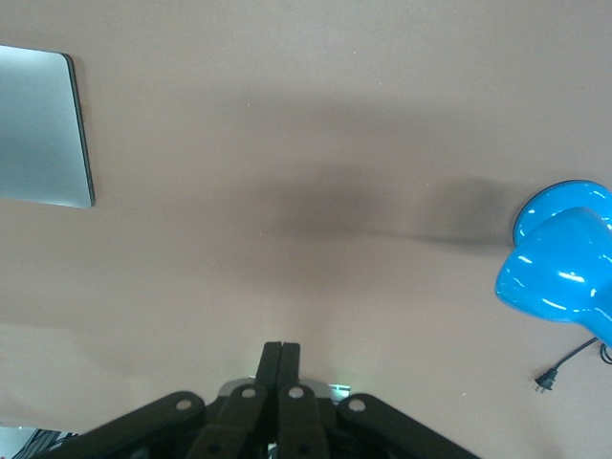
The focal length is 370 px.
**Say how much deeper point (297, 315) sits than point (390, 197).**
10.5 cm

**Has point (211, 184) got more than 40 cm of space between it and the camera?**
Yes

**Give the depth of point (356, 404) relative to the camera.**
10.8 cm

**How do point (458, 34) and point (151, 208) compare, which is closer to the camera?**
Point (458, 34)

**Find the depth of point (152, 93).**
48.3 cm

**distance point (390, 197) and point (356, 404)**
45.0 cm

